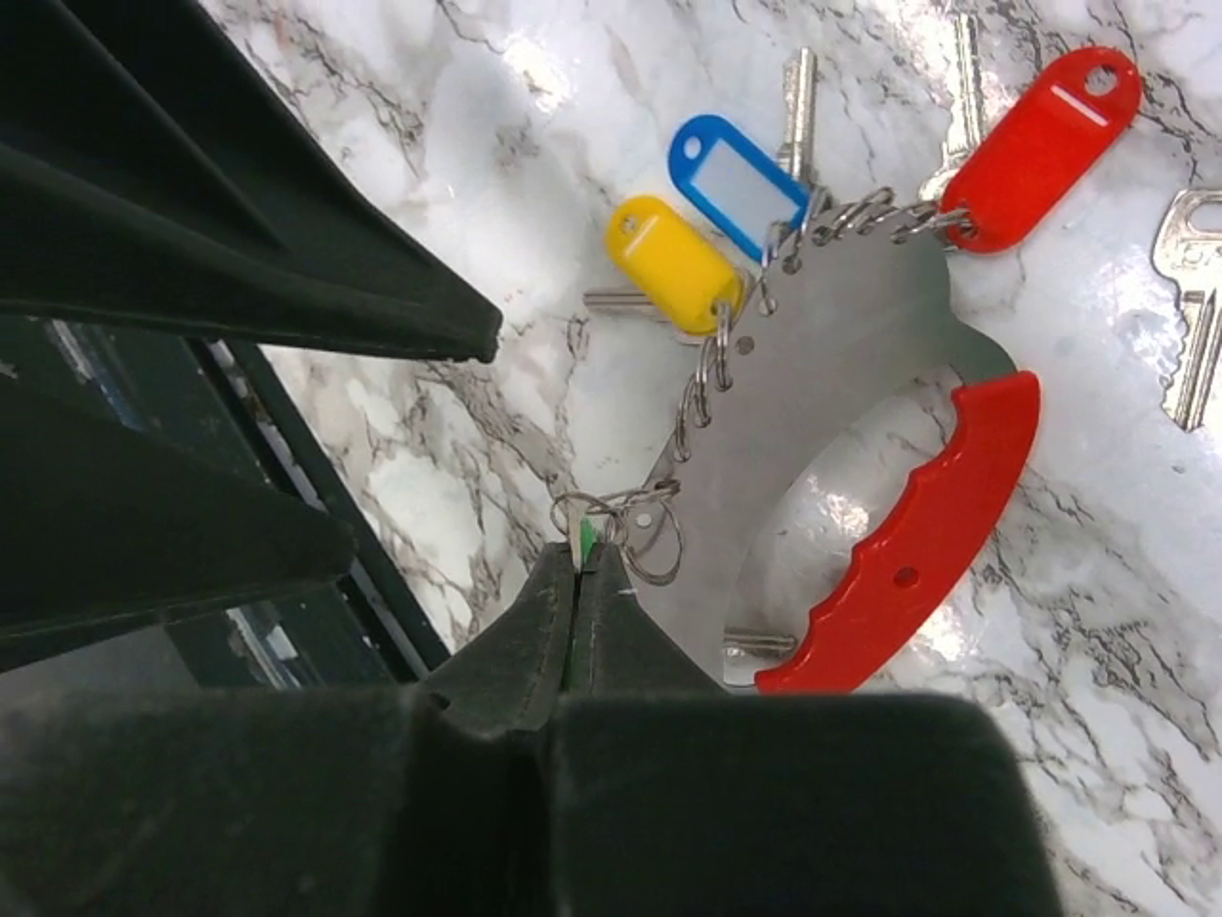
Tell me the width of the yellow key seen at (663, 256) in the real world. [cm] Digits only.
2.2
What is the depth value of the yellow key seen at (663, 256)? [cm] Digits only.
20.5
